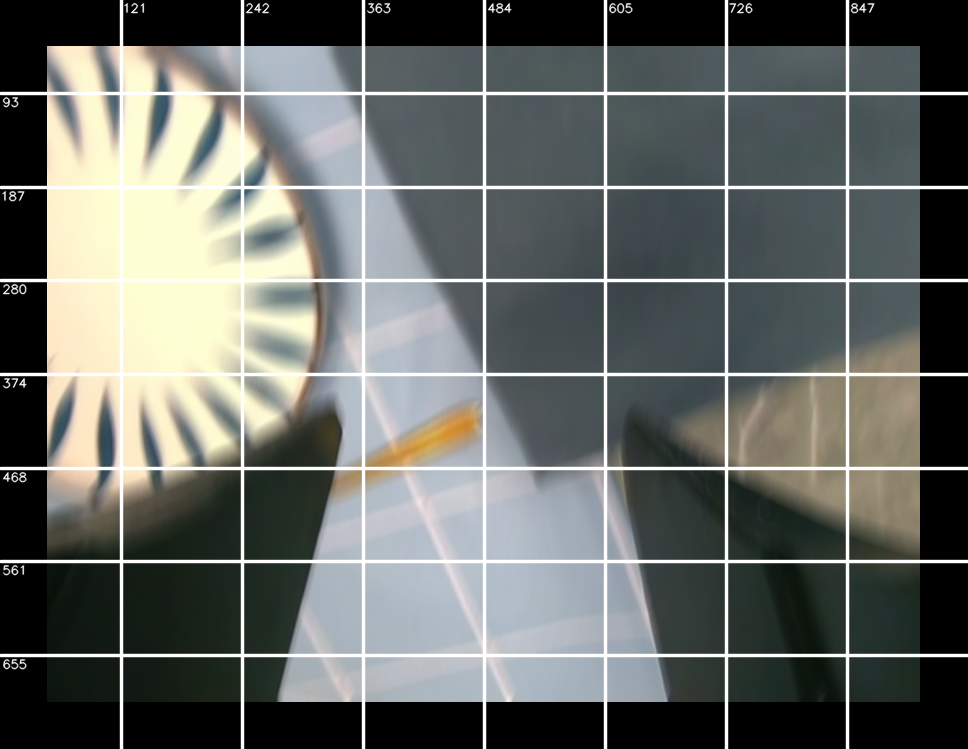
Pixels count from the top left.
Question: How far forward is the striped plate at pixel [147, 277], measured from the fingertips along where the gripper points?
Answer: roughly 0.103 metres

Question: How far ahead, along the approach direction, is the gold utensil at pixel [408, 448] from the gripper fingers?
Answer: roughly 0.053 metres

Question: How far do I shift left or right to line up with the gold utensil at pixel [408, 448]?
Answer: left: 0.037 metres

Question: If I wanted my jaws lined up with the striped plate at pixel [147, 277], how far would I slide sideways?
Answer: left: 0.150 metres

